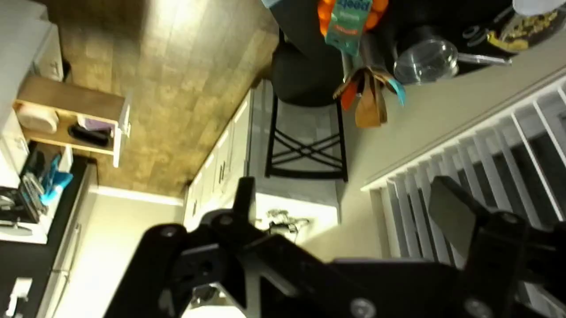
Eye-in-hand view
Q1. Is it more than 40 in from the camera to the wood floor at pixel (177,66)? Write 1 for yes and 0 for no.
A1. 1

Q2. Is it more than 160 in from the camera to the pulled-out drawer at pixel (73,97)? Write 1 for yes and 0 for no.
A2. 0

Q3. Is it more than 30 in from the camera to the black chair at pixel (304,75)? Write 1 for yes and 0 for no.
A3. 1

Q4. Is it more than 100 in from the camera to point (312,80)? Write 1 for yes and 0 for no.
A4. 0

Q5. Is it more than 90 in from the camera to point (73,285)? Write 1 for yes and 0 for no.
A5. 1

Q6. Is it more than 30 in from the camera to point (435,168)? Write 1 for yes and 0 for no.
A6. 1

